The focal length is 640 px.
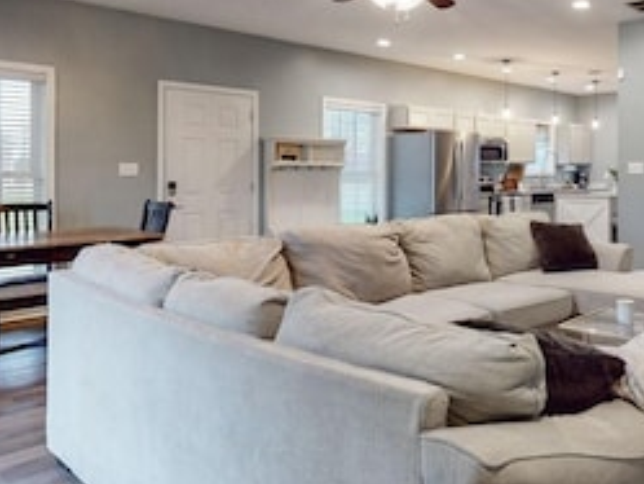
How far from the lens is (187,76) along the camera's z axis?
659 cm

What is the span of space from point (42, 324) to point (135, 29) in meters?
2.59

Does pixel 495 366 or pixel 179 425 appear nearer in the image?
pixel 495 366

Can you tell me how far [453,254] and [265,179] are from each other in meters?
3.50

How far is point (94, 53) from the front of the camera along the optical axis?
612cm

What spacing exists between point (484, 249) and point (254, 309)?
2.63 metres

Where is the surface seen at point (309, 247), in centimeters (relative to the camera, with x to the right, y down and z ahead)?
(-2, 1, 359)

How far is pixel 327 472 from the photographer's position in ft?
5.00

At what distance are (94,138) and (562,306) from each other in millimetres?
4319

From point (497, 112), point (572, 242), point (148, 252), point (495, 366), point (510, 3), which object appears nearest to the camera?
point (495, 366)

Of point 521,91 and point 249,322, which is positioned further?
point 521,91

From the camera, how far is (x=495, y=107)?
31.0 ft

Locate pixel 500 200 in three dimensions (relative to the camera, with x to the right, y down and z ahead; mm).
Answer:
(2397, -542, 8272)

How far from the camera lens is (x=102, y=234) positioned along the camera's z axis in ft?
16.5

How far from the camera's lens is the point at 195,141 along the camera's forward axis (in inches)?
265

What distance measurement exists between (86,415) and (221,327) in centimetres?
98

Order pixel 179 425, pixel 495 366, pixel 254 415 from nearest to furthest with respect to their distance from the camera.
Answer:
1. pixel 495 366
2. pixel 254 415
3. pixel 179 425

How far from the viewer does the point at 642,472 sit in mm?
1403

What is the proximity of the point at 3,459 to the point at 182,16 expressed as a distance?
4.24 m

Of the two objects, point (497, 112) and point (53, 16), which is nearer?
point (53, 16)

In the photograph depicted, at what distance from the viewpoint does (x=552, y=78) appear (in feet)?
29.9

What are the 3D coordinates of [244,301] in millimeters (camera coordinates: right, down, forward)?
(-188, 161, 2025)

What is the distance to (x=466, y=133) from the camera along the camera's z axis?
8.32 metres
